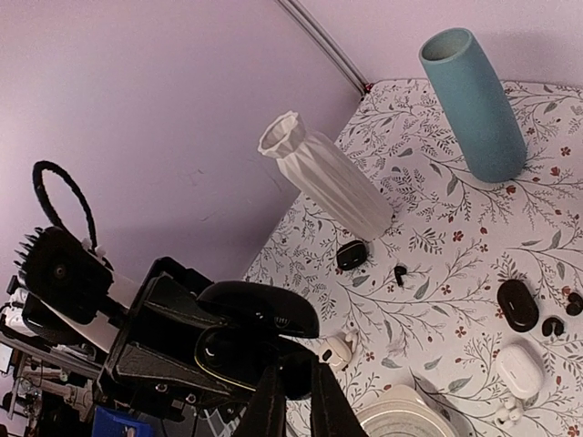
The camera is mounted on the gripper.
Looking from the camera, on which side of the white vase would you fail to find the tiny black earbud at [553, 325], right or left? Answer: left
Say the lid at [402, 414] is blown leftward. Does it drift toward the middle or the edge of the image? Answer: the middle
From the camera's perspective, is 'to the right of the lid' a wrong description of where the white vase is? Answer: yes
